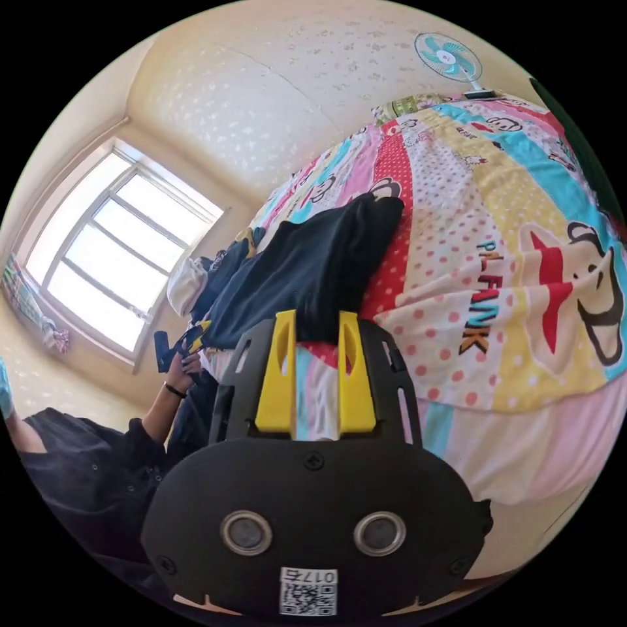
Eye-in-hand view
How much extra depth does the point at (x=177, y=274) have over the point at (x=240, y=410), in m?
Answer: 0.74
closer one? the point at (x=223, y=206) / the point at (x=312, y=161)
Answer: point at (x=312, y=161)
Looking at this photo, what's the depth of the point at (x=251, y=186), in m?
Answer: 1.62
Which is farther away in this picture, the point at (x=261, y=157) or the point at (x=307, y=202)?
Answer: point at (x=261, y=157)
